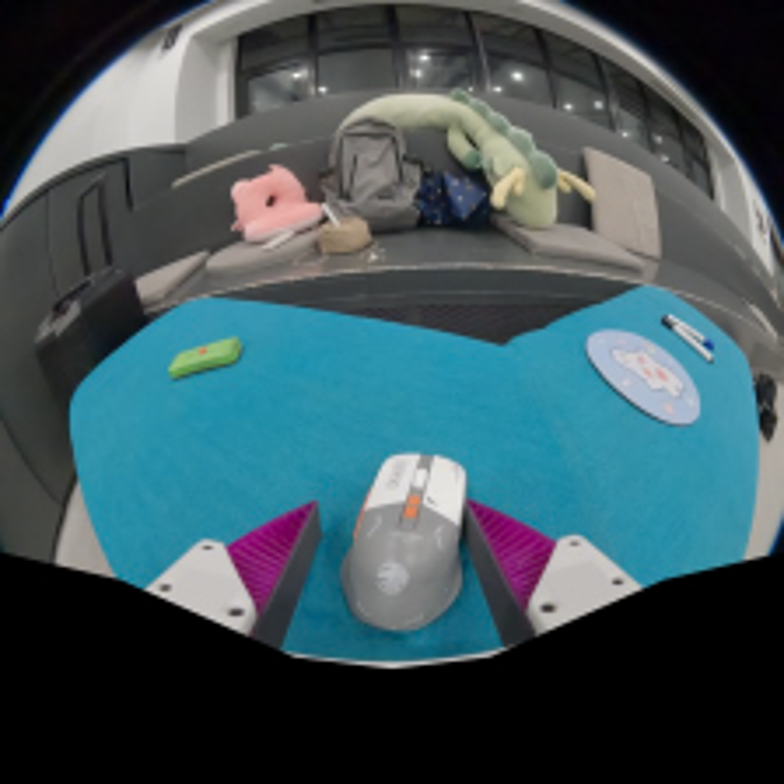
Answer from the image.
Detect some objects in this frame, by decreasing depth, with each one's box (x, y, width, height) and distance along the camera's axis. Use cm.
1. pink neck pillow: [231, 164, 91, 78], 92.4 cm
2. dark blue bag: [416, 172, 74, 56], 86.9 cm
3. gray backpack: [322, 119, 102, 112], 81.2 cm
4. beige cushion: [206, 228, 112, 45], 75.3 cm
5. beige cushion: [490, 214, 154, 59], 74.9 cm
6. tan pouch: [318, 217, 53, 39], 73.6 cm
7. beige cushion: [136, 252, 74, 52], 73.1 cm
8. green box: [168, 336, 74, 42], 35.6 cm

